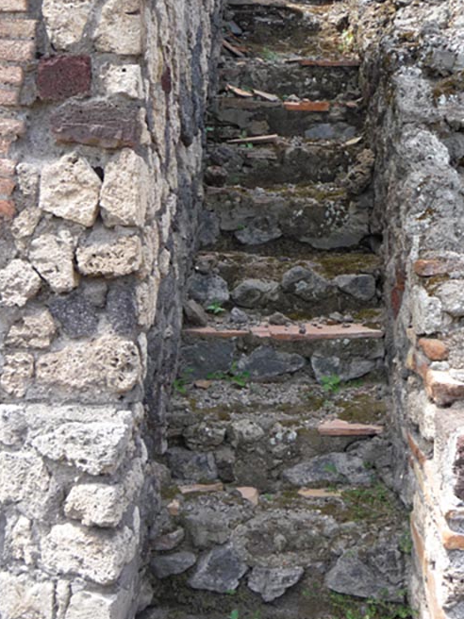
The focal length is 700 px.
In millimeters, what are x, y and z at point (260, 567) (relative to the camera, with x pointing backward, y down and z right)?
(-2518, 941, 105)

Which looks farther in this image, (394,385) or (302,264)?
(302,264)

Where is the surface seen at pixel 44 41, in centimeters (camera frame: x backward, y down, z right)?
(-206, -78, -54)

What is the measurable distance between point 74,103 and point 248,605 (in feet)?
5.97

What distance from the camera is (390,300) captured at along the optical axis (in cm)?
303

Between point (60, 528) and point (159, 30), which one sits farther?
point (159, 30)

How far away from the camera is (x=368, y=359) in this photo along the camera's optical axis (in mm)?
3104

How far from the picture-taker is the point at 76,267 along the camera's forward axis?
2080mm

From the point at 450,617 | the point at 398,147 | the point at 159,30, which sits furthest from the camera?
the point at 398,147

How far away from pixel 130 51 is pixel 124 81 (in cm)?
9

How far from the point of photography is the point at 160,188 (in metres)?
2.58

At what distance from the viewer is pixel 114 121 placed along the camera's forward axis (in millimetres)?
2048

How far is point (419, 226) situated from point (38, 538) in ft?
5.66

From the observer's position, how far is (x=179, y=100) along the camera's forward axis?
121 inches

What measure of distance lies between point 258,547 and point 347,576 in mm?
338

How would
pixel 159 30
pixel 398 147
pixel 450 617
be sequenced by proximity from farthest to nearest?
pixel 398 147 > pixel 159 30 > pixel 450 617

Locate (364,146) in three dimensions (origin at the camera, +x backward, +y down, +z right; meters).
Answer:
(-3.88, -0.91, 0.74)

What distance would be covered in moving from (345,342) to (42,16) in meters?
1.79

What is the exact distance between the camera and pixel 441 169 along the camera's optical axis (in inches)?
111

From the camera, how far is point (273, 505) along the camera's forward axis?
2.65 m

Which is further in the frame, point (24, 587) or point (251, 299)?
point (251, 299)

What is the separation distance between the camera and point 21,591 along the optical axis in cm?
211

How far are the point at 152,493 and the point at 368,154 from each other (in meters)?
2.15
